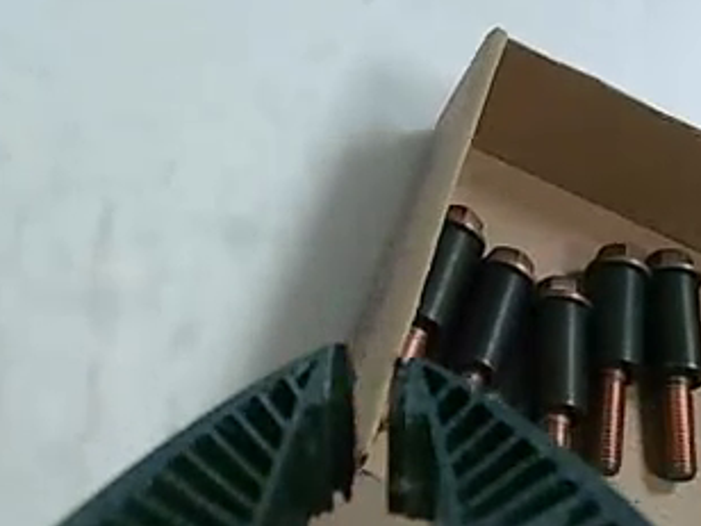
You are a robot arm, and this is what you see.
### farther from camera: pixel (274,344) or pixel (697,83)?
pixel (697,83)

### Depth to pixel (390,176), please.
approximately 336 mm

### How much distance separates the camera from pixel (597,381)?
approximately 314 mm

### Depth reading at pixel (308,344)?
approximately 293 mm

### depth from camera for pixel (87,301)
approximately 280 mm

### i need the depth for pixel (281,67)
approximately 348 mm

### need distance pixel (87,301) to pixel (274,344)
approximately 51 mm

